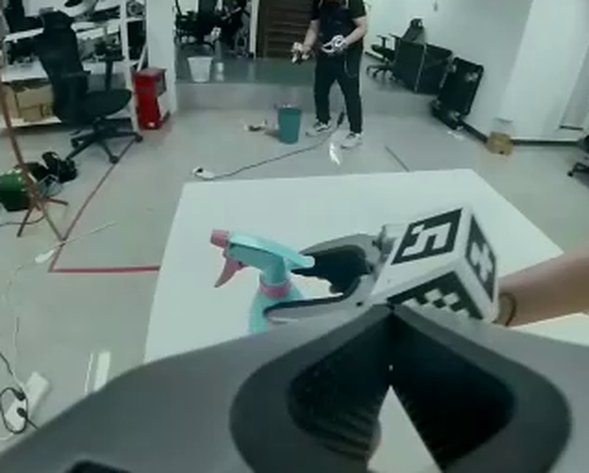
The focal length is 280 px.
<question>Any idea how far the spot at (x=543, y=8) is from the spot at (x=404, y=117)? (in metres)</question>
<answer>approx. 2.29 metres</answer>
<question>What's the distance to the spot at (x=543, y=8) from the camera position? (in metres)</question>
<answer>approx. 1.56 metres</answer>
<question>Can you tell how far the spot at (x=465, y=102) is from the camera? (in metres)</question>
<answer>approx. 2.91 metres</answer>
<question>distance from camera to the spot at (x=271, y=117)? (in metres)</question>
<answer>approx. 3.04 metres</answer>
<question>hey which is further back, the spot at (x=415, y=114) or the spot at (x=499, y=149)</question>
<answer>the spot at (x=415, y=114)</answer>
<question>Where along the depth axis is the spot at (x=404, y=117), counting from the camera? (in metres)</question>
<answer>approx. 3.31 metres</answer>
